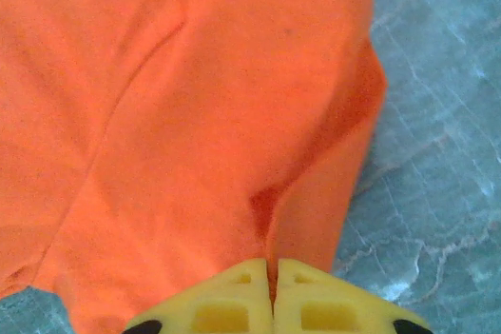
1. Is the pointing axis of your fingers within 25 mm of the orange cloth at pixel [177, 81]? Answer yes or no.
no
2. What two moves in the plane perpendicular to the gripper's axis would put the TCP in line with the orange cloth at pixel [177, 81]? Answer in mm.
left: 39, up: 28
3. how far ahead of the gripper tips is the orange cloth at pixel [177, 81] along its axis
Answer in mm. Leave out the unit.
75
